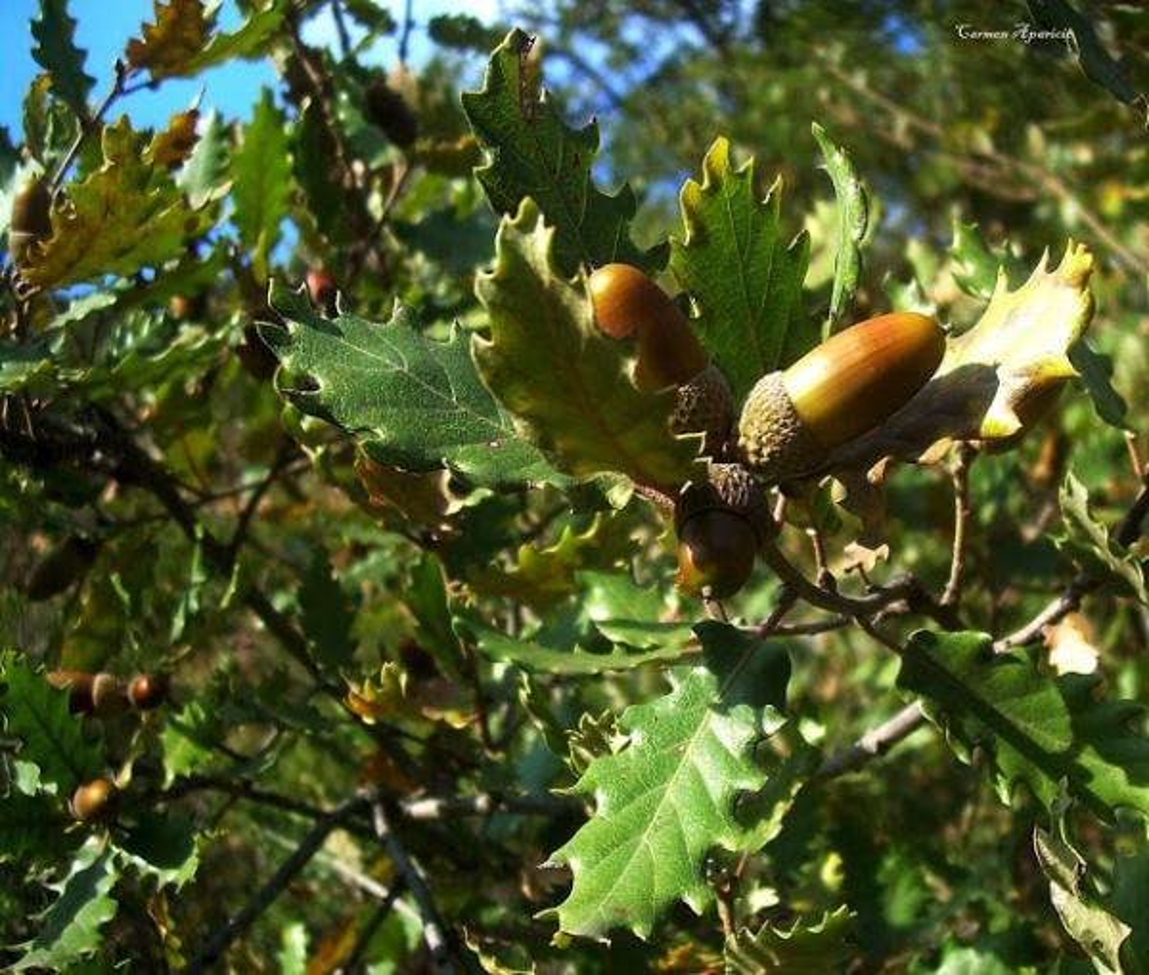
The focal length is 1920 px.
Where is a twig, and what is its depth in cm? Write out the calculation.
Pixel: (958, 523)
Edges: (952, 604), (964, 441)
Span in pixels = √((964 − 952)² + (604 − 441)²) = 163 px
Physical span ≈ 2.5 cm
Distance = focal length × physical span / span in pixels = 1920 × 2.5 / 163 = 29.4 cm
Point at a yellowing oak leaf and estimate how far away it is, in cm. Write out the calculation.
Pixel: (569, 368)
Edges: (496, 238), (661, 487)
Span in pixels = √((661 − 496)² + (487 − 238)²) = 299 px
Physical span ≈ 3.3 cm
Distance = focal length × physical span / span in pixels = 1920 × 3.3 / 299 = 21.2 cm
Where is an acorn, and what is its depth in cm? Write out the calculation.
Pixel: (837, 393)
Edges: (742, 458), (937, 324)
Span in pixels = √((937 − 742)² + (458 − 324)²) = 237 px
Physical span ≈ 2.8 cm
Distance = focal length × physical span / span in pixels = 1920 × 2.8 / 237 = 22.7 cm
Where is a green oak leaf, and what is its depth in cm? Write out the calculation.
Pixel: (675, 788)
Edges: (586, 933), (763, 642)
Span in pixels = √((763 − 586)² + (933 − 642)²) = 341 px
Physical span ≈ 4.3 cm
Distance = focal length × physical span / span in pixels = 1920 × 4.3 / 341 = 24.2 cm
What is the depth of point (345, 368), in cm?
24.5
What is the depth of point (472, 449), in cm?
24.2
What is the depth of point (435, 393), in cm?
24.6
